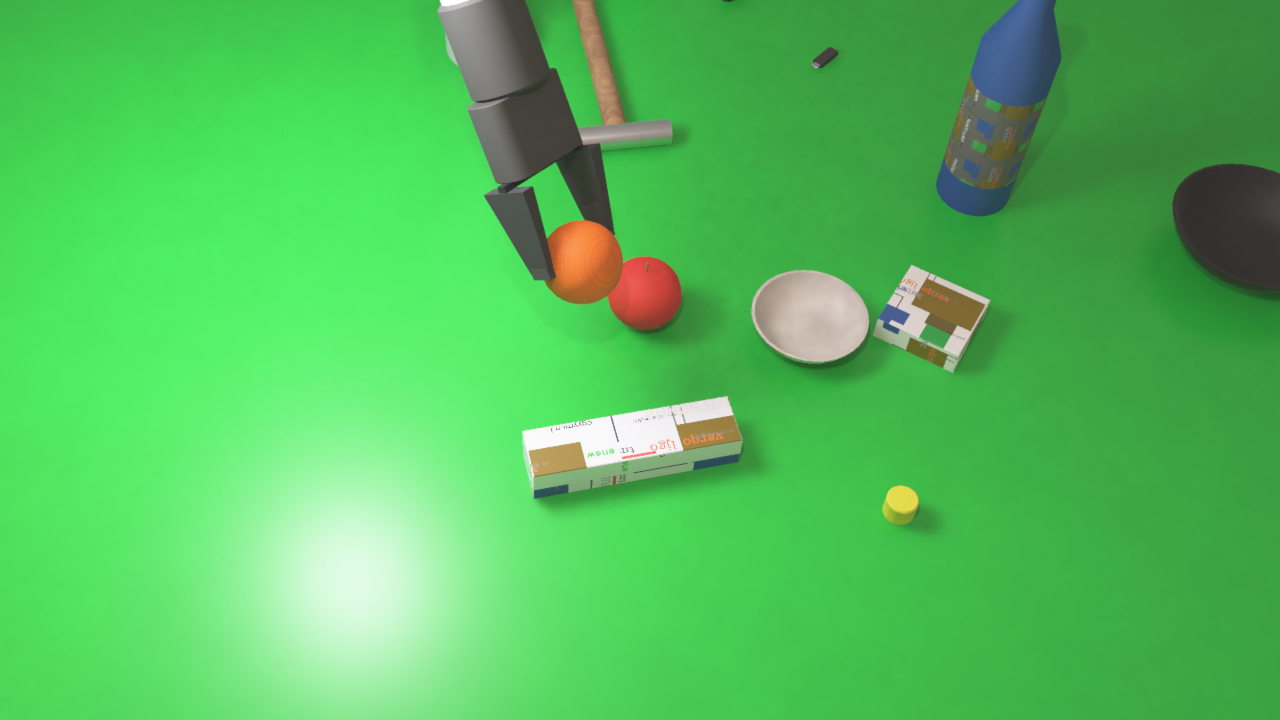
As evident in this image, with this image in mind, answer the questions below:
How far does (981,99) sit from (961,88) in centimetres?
23.4

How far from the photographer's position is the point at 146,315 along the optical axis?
1291 mm

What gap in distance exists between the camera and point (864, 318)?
1.300m

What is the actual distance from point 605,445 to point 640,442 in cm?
3.0

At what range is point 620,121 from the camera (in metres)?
1.447

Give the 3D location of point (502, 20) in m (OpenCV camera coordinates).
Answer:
(-0.104, -0.257, 1.052)

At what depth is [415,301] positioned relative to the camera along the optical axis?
1319mm

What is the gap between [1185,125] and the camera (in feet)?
5.011

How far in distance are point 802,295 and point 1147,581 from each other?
1.320ft

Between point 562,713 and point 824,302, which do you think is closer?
point 562,713

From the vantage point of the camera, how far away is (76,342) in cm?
126.8

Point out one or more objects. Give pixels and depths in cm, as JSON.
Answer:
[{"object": "plug", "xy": [824, 58], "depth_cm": 155.1}, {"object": "hammer", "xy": [609, 96], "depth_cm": 146.9}]

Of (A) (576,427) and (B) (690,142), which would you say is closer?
(A) (576,427)

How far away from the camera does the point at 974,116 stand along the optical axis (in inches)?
52.70

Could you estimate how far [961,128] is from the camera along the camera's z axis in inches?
53.73

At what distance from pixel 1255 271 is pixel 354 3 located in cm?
100.9

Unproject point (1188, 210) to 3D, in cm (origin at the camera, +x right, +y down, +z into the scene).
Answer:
(56.0, -15.3, 142.0)

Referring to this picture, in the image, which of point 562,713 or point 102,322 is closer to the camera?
point 562,713
